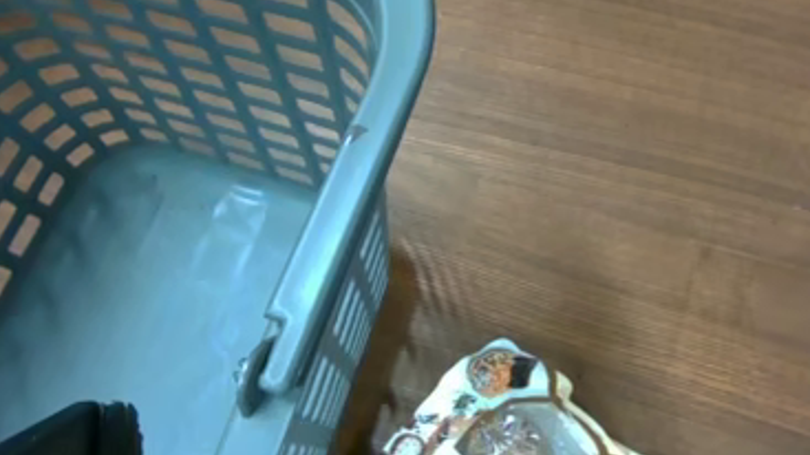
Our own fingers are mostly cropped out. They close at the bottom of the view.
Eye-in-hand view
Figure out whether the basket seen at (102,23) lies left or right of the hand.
Left, as far as I can tell.
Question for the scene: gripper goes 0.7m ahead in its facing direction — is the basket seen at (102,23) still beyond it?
Nope
